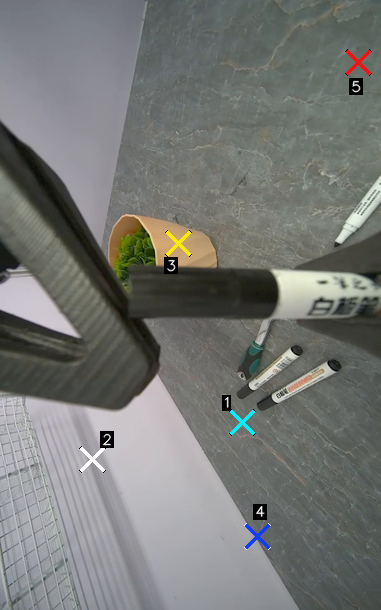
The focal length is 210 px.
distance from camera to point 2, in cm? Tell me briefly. Close to 42.4 cm.
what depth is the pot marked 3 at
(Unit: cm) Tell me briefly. Close to 28.7 cm.
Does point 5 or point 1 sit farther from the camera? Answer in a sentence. Point 1 is deeper.
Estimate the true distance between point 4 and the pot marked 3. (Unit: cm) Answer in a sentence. I'd say 53.8 cm.
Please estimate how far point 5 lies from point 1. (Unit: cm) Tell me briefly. Roughly 46.6 cm in a straight line.
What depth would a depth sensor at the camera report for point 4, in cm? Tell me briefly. Close to 39.5 cm.
